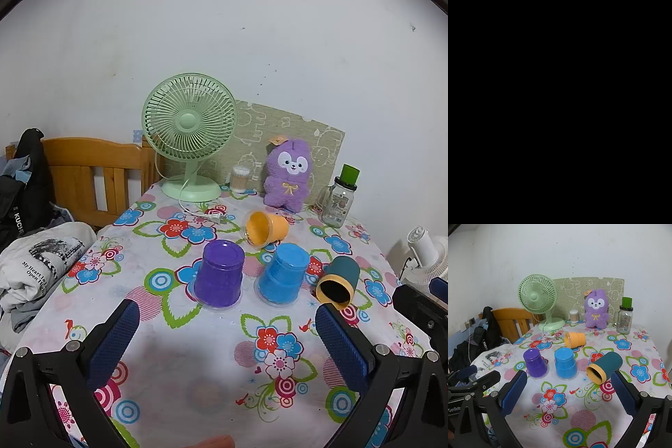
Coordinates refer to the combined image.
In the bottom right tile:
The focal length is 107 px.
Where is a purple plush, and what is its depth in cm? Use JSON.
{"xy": [596, 310], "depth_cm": 53.1}
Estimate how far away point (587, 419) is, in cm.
19.6
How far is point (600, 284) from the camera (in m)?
0.533
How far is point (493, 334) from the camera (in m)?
0.839
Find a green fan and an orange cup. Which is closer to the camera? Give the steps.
Green fan: pixel (539, 297), depth ≈ 46.9 cm
Orange cup: pixel (575, 339), depth ≈ 40.6 cm
Depths: 40.6 < 46.9
Closer to the camera: orange cup
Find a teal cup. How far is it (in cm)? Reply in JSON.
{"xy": [604, 367], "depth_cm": 26.3}
